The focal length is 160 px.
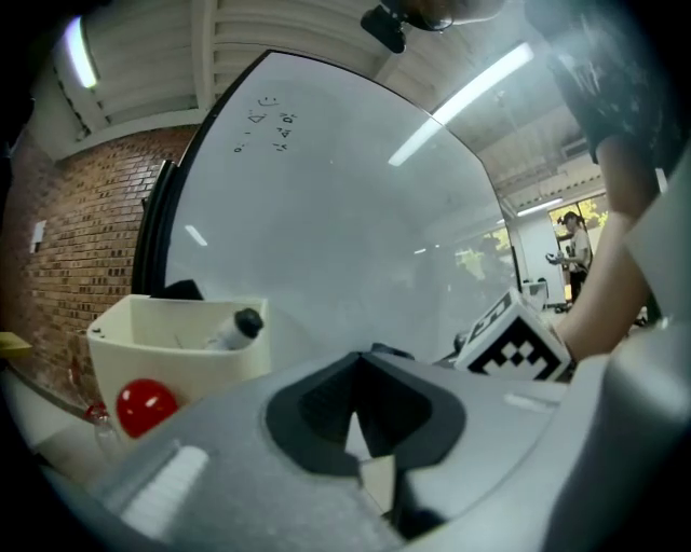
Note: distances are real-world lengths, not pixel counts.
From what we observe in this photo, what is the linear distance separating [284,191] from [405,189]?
0.826 feet

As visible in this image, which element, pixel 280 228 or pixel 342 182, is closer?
pixel 280 228

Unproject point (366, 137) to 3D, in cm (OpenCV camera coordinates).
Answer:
(3.0, -30.1, 29.1)

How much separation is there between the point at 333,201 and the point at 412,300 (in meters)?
0.23

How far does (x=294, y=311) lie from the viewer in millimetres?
198

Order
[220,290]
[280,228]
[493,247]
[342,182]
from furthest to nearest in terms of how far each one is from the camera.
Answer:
[493,247]
[342,182]
[280,228]
[220,290]

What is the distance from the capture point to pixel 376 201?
27.8 centimetres

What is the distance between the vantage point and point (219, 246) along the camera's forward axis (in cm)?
15.9

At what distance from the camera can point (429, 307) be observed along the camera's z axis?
1.056ft

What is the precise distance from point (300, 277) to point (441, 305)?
0.31 meters

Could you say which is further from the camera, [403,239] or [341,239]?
[403,239]

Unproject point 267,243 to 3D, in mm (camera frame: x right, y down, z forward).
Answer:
(-105, -41, 187)

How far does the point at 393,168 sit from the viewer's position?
1.029 feet

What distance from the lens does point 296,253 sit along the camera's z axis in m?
0.20

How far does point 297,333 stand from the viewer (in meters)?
0.20

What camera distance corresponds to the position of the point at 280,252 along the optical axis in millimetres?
194

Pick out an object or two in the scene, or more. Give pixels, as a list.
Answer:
- cream marker tray [174, 346]

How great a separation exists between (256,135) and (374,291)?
1.036 feet
